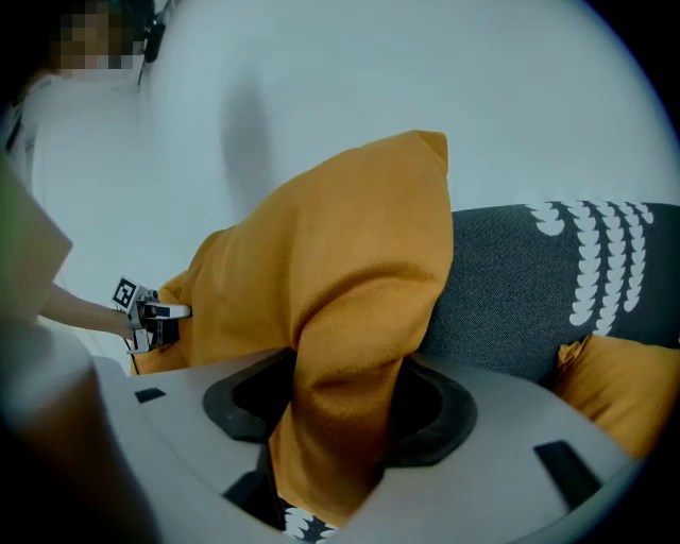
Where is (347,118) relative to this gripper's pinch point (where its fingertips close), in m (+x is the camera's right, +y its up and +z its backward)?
(0.023, 0.283, -0.090)

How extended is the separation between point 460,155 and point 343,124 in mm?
177

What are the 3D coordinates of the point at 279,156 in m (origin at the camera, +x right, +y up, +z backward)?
(-0.118, 0.226, -0.282)

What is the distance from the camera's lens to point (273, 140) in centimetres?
26.9

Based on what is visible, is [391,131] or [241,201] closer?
[391,131]

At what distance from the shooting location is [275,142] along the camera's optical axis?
10.61 inches

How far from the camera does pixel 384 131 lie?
0.611ft

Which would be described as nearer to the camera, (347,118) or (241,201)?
(347,118)

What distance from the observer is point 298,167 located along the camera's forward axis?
27.7 cm

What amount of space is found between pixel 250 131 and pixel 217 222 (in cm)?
37.1

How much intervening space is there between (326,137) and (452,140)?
0.191 meters

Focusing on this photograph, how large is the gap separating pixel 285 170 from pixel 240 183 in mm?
175

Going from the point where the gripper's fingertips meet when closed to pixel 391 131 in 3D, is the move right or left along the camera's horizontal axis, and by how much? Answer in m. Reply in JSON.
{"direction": "right", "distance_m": 0.084}

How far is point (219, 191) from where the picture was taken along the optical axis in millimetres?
426

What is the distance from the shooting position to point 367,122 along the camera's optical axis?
189mm

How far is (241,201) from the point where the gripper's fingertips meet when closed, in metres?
0.457

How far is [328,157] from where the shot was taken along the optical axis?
0.797 feet

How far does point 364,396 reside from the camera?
0.064 metres

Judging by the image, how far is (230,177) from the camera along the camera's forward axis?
37.8 cm

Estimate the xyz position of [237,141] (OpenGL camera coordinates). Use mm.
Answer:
(-254, 318, -308)

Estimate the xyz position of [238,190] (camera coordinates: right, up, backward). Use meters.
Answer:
(-0.277, 0.213, -0.385)

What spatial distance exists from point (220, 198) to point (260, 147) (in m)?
0.264

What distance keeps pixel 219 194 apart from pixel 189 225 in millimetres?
480
